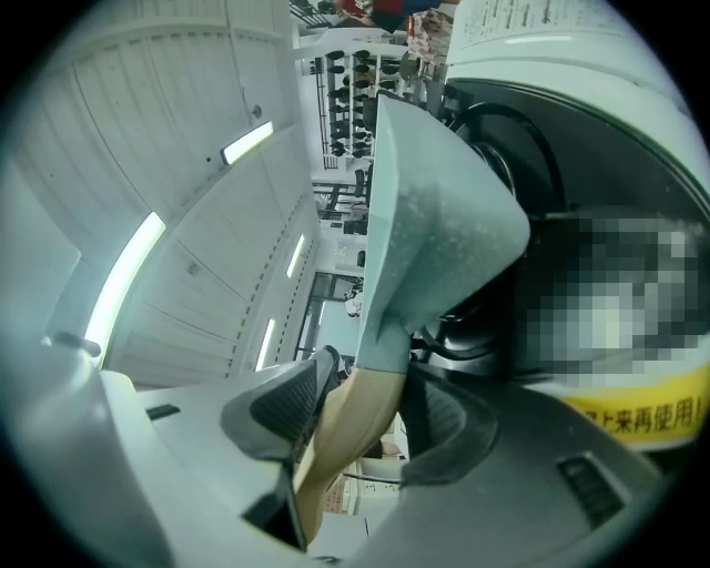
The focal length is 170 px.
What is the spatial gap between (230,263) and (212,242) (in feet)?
1.549

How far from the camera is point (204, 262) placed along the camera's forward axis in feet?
5.522

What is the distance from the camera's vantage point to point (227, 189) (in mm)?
1771

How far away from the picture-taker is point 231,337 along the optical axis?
7.655 ft

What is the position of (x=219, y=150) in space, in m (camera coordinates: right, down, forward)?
(-1.695, -1.680, 1.443)

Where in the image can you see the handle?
[353, 426]

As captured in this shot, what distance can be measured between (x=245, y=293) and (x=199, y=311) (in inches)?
39.03

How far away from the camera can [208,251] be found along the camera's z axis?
1707mm

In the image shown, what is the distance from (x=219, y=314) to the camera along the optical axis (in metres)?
2.048

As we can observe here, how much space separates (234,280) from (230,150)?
181.8cm

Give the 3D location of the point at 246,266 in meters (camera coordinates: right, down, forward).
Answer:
(-1.818, -0.273, 2.591)

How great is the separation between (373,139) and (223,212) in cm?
279.3

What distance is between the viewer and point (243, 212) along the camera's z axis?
2.217 meters

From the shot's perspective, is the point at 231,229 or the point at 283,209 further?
the point at 283,209

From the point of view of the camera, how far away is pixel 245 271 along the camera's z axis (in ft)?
8.456

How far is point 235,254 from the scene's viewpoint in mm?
2259
